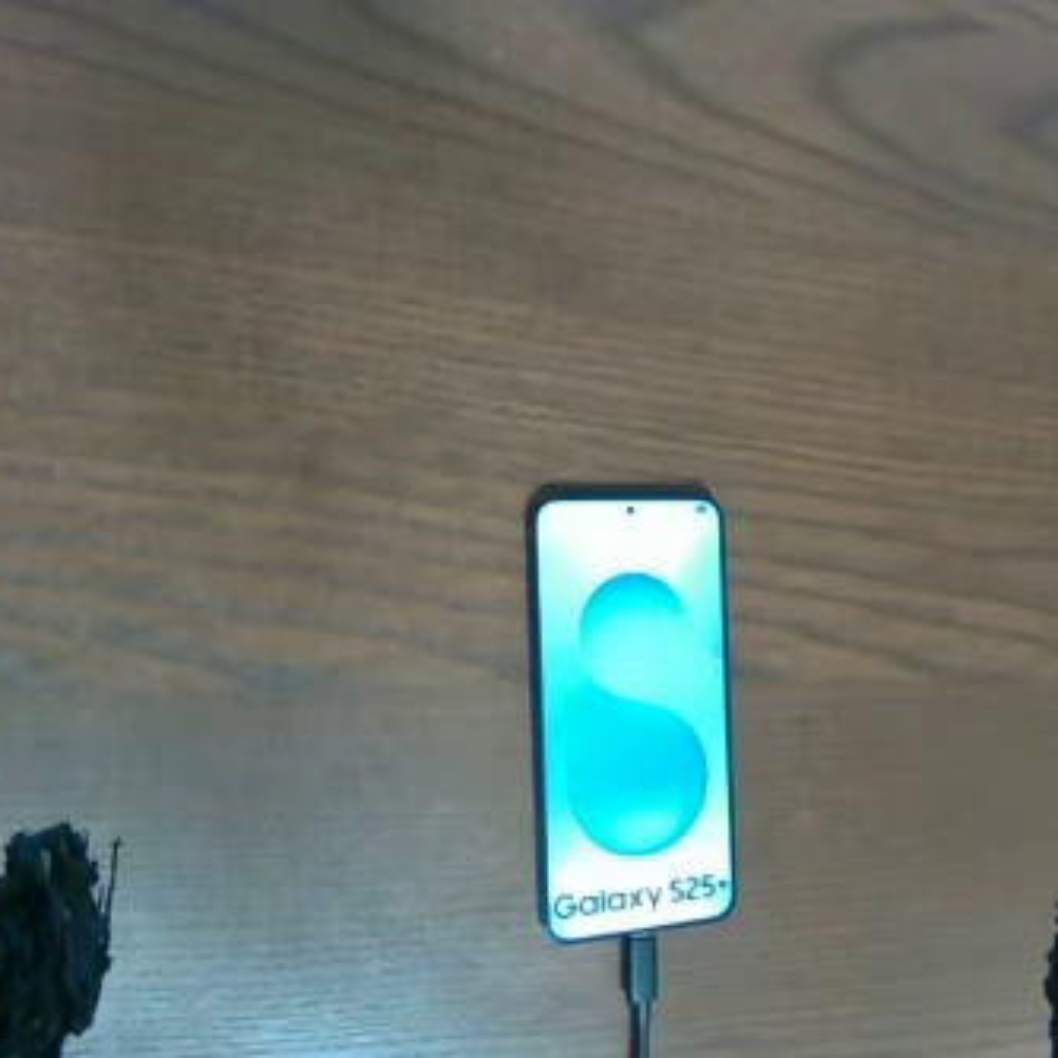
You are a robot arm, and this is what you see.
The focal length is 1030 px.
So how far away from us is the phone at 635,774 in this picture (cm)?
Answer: 37.1 cm
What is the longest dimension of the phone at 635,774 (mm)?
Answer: 159 mm
